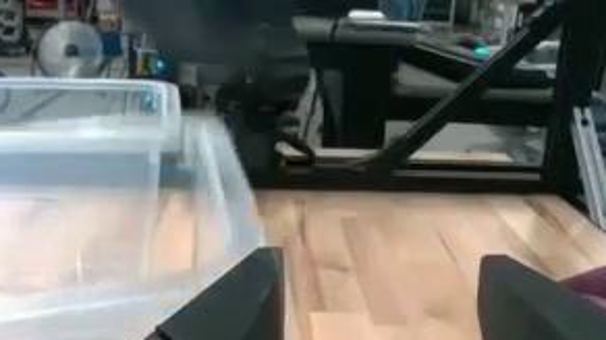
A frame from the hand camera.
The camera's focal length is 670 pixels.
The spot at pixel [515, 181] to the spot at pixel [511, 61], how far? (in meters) 0.127
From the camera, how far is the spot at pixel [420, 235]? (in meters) 0.585
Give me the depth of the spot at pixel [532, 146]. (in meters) 0.809
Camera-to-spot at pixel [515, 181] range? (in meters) 0.698
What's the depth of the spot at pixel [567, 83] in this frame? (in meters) 0.706
